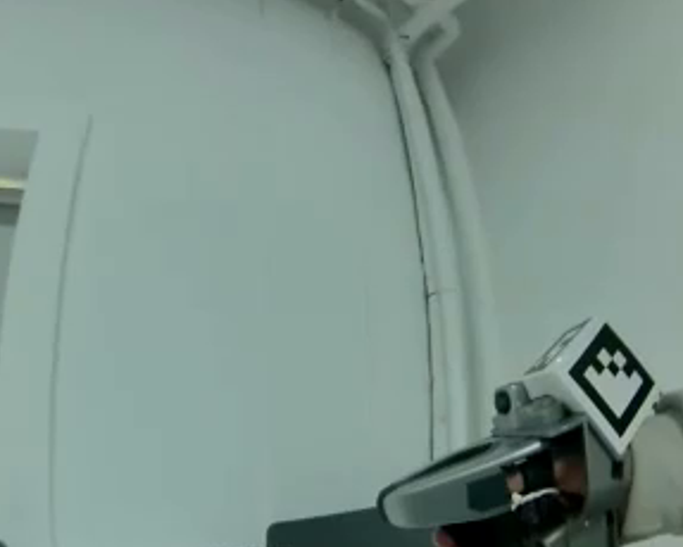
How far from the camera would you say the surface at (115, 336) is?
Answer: Roughly 560 millimeters.
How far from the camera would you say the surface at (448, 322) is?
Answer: Roughly 1048 millimeters.
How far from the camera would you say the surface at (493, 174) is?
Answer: Roughly 1399 millimeters.
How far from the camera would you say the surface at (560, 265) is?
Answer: Roughly 1142 millimeters.
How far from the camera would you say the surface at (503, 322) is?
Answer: Roughly 1211 millimeters.
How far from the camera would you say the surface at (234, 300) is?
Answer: Roughly 743 millimeters.
